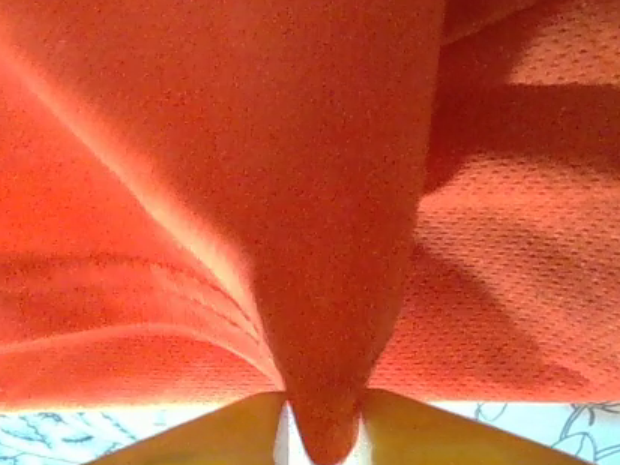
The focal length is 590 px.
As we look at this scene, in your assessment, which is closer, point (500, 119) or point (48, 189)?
point (500, 119)

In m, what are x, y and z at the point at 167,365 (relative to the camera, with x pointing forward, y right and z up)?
(0.142, -0.034, -0.032)

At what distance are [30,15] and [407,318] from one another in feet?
0.27

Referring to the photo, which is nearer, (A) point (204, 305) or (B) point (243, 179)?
(B) point (243, 179)

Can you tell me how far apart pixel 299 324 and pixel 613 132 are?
5.5 centimetres

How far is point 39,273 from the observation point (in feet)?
0.45

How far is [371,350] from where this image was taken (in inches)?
3.88

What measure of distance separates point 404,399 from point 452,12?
5.6 centimetres

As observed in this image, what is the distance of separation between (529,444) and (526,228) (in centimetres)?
3.3

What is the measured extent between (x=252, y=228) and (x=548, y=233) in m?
0.05

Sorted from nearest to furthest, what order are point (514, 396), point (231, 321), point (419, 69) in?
point (419, 69) → point (514, 396) → point (231, 321)

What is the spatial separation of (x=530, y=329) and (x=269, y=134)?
5.4 cm

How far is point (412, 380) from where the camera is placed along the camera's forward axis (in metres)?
0.11

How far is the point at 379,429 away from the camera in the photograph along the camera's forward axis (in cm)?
7.7

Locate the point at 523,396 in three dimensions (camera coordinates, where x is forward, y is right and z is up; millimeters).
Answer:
(103, 37, -29)

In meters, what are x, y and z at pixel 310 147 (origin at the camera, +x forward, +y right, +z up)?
(0.088, 0.000, 0.013)

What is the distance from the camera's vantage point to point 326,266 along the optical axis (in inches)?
3.68

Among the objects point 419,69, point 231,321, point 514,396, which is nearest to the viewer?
point 419,69

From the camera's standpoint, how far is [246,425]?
80mm

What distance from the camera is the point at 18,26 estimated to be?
96 millimetres

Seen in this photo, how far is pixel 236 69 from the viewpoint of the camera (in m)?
0.09

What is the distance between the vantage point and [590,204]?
0.274 ft

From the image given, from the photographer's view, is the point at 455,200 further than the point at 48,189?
No
